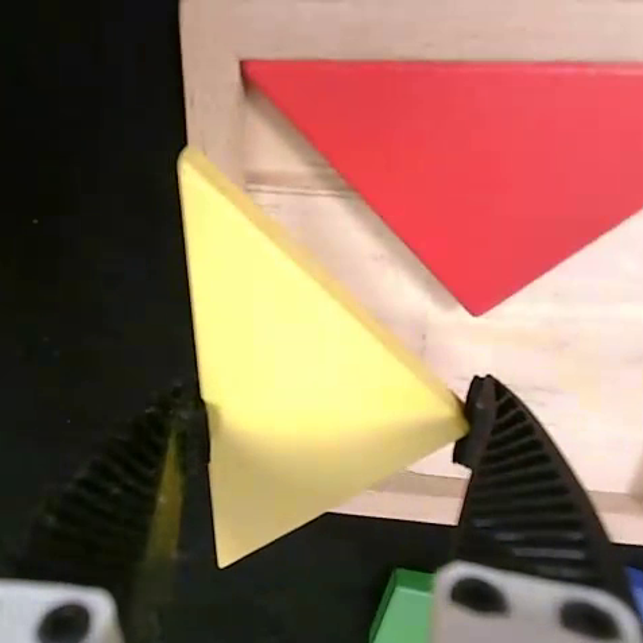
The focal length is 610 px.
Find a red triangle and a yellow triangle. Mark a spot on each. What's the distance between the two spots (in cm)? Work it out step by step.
Red triangle: at (491, 162), depth ≈ 12.4 cm
Yellow triangle: at (289, 392), depth ≈ 11.5 cm
Difference across the image ≈ 6.1 cm
Depth difference = 12.4 − 11.5 = 0.9 cm
Total distance = √(difference across the image² + depth difference²) = √(6.1² + 0.9²) = 6.2 cm
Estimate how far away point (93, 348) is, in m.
0.160
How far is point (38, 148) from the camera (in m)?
0.133
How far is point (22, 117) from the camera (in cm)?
13.0
